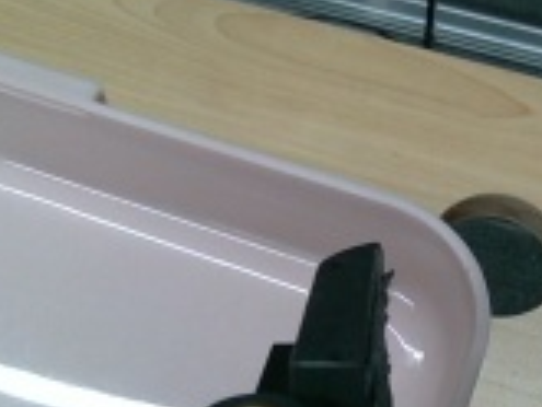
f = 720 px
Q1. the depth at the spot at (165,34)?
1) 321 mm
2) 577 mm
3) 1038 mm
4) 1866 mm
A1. 1) 321 mm

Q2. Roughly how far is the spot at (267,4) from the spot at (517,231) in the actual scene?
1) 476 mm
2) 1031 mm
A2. 2) 1031 mm

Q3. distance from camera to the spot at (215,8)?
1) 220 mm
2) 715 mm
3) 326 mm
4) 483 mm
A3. 3) 326 mm

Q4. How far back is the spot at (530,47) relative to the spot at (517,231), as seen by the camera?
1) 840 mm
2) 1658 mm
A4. 1) 840 mm

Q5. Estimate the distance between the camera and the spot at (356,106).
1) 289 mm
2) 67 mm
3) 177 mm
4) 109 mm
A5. 1) 289 mm

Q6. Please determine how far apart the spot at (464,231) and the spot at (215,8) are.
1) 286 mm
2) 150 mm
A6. 2) 150 mm

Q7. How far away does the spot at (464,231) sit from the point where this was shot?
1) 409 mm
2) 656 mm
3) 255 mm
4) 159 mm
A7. 3) 255 mm

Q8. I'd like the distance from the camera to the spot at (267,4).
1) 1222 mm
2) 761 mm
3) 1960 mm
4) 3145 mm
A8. 1) 1222 mm

